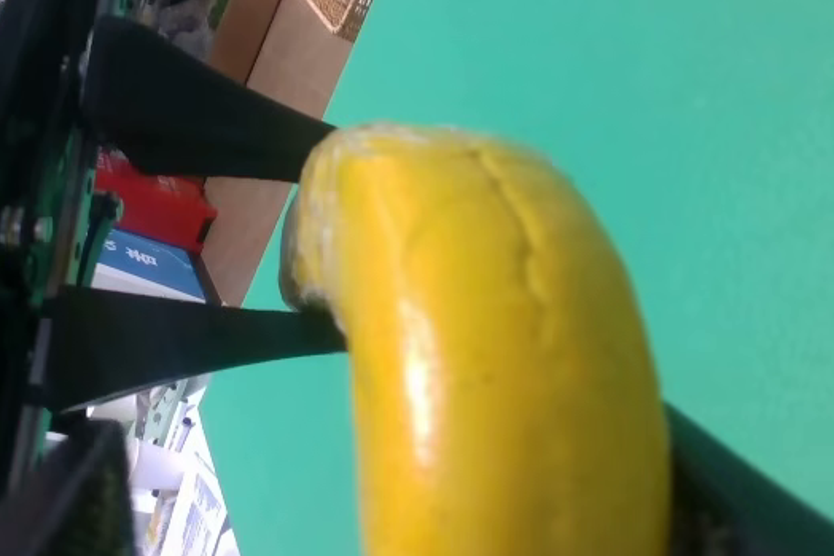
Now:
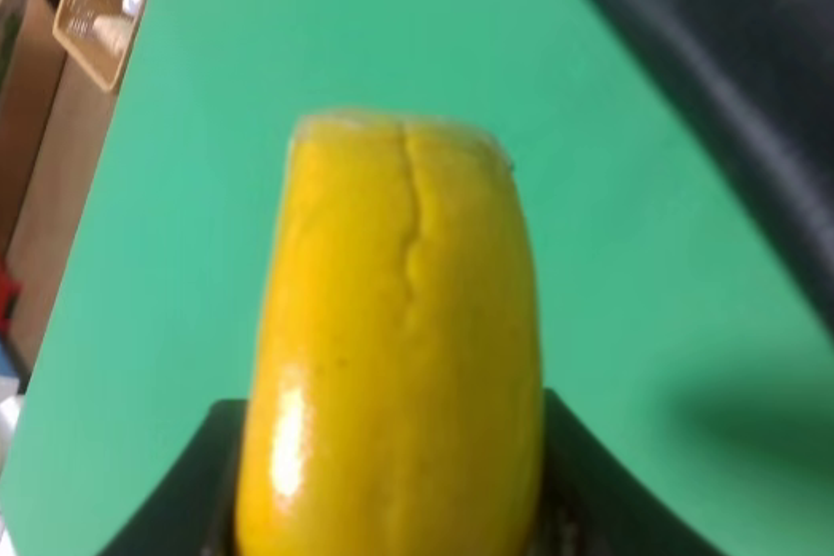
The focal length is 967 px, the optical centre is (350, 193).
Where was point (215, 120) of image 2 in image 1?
[470, 65]
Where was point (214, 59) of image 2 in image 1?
[474, 3]
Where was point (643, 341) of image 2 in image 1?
out of view
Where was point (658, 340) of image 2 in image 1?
out of view
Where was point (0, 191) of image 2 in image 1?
hidden
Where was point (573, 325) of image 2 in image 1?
out of view
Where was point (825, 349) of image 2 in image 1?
out of view
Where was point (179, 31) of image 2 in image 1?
out of view
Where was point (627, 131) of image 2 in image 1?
out of view
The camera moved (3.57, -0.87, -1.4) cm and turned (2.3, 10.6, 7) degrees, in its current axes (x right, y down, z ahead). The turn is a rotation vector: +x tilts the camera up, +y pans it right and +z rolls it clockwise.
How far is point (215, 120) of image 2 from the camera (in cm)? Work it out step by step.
Same point in image 1: (470, 65)
Lens distortion: small
Without the rotation = (470, 65) rotated by (-2.3, -10.6, -7) degrees = (277, 102)
Disparity in x = 277 - 215 = 62 px
Pixels from centre = 277 - 350 = -73 px
Depth = (focal length · move right - pixels from centre · move ahead) / disparity = (967 · 3.57 - (-73) · (-1.4)) / 62 = (3452.19 - 102.2) / 62 = 3349.99 / 62 = 54.0 cm
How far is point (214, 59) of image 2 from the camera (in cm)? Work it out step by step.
Same point in image 1: (474, 3)
Lens distortion: small
Without the rotation = (474, 3) rotated by (-2.3, -10.6, -7) degrees = (273, 41)
Disparity in x = 273 - 214 = 59 px
Pixels from centre = 273 - 350 = -77 px
Depth = (focal length · move right - pixels from centre · move ahead) / disparity = (967 · 3.57 - (-77) · (-1.4)) / 59 = (3452.19 - 107.8) / 59 = 3344.39 / 59 = 56.7 cm
